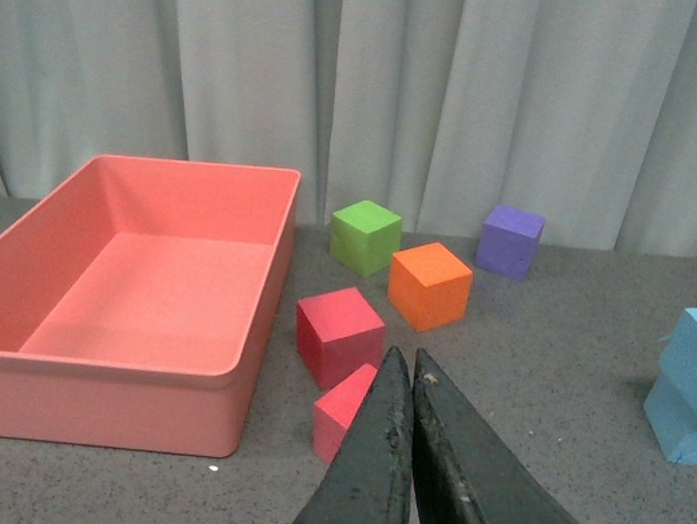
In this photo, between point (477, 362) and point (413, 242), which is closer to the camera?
point (477, 362)

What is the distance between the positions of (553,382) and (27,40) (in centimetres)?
72.4

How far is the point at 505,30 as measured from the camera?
57.6 cm

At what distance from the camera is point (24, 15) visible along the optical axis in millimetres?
644

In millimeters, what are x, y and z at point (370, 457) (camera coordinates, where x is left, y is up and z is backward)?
(-3, -26, -70)

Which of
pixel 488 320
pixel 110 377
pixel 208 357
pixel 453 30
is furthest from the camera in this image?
pixel 453 30

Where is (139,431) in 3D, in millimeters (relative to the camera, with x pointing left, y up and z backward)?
(154, -124, -389)

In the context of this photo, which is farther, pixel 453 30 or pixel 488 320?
pixel 453 30

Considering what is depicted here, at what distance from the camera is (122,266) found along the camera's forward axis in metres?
0.615

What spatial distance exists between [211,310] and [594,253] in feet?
1.633

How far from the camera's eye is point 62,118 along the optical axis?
70.8 cm

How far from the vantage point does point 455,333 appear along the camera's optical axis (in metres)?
0.548

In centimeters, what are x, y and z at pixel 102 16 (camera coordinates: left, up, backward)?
(28.1, 27.9, -60.7)

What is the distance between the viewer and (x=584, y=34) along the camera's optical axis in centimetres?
57.8

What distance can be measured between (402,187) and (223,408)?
1.414ft

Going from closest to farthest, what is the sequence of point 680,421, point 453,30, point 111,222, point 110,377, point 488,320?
1. point 110,377
2. point 680,421
3. point 488,320
4. point 453,30
5. point 111,222

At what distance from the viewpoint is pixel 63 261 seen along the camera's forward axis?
55.5 cm

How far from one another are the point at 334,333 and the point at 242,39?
1.237ft

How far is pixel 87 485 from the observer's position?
1.253 ft

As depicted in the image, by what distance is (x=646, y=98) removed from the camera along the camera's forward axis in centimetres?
60.1

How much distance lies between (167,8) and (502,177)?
452 mm

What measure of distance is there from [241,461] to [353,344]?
12.9 centimetres

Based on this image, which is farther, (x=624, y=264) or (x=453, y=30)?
(x=624, y=264)
